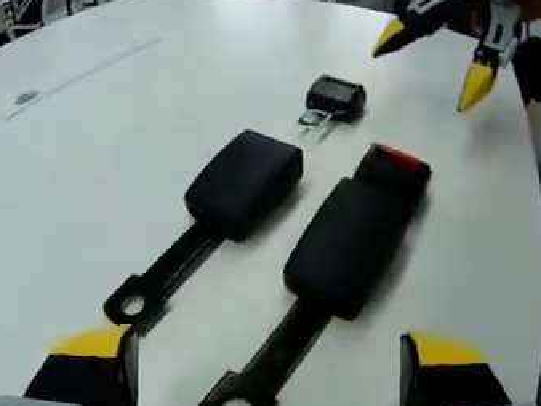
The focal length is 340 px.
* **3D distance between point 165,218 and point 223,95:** 178 millimeters
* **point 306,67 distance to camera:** 403 millimeters
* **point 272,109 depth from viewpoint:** 328 millimeters
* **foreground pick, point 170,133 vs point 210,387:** point 210,387
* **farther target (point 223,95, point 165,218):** point 223,95
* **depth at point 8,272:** 183 millimeters
